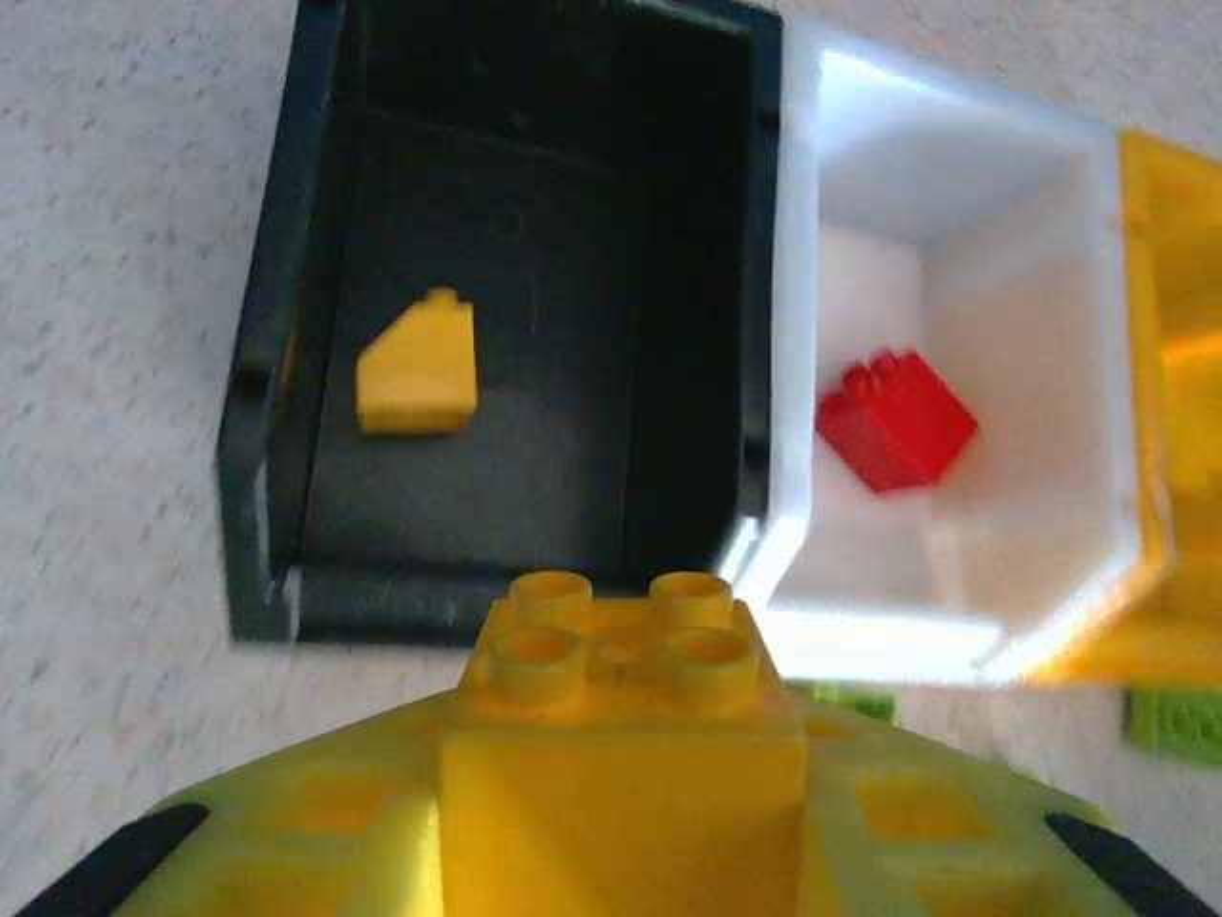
Suppose a lens blur is added that grows stronger with distance from the camera. Which of the yellow lego at (621, 696) or the red lego at (898, 417) would be less blurred?
the yellow lego
To crop away whatever lies beyond the red lego at (898, 417), on the side opposite the yellow lego at (621, 696), which edge of the image would you trim, left or right?
right
After turning the picture upside down, would the red lego at (898, 417) end up nearer the bottom edge than the yellow lego at (621, 696)?
yes
If a depth map placed the yellow lego at (621, 696) at the distance where the red lego at (898, 417) really is, would the mapped distance for the yellow lego at (621, 696) be too high or too low?
too high
After rotating the picture a whole turn, is the red lego at (898, 417) on the right or left of the yellow lego at (621, 696)?
right
